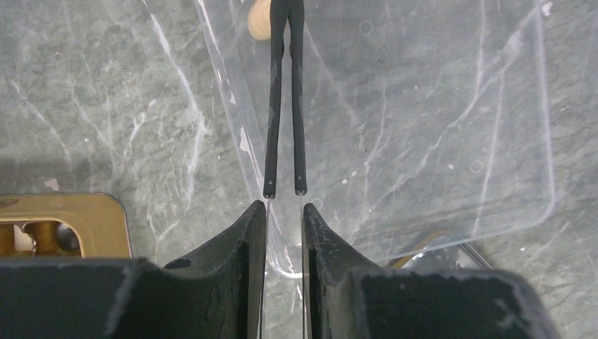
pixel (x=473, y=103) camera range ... 252 millimetres
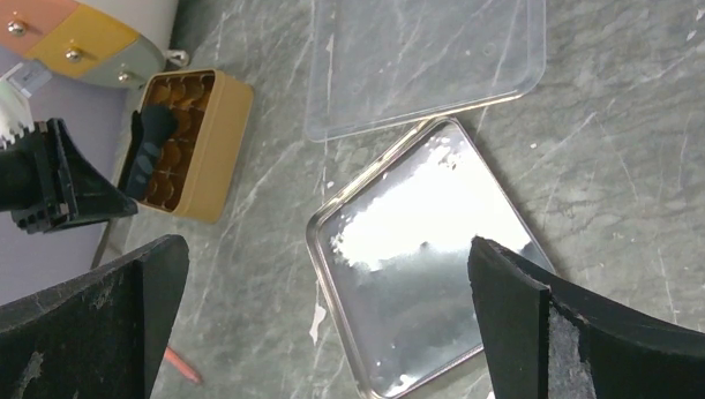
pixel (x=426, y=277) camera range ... 401 millimetres
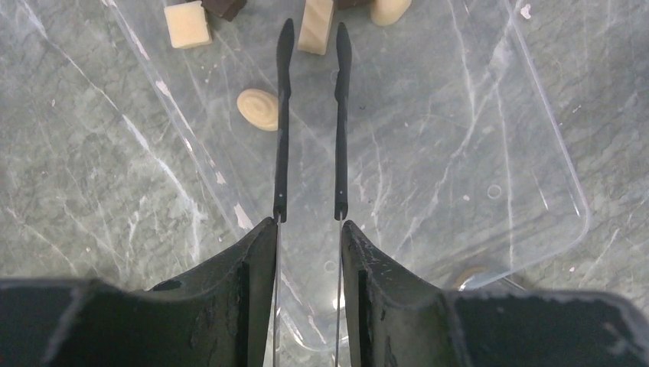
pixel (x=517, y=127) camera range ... 249 millimetres
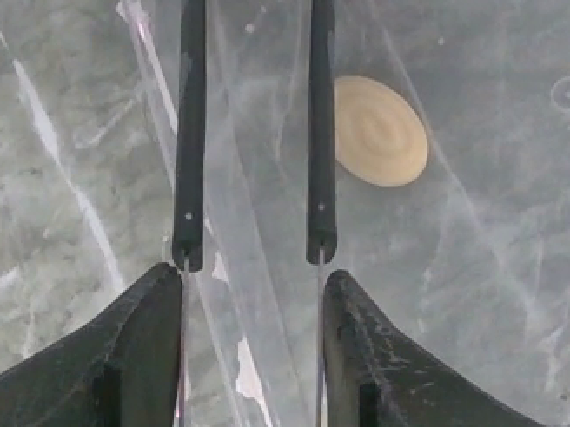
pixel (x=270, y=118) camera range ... 232 millimetres
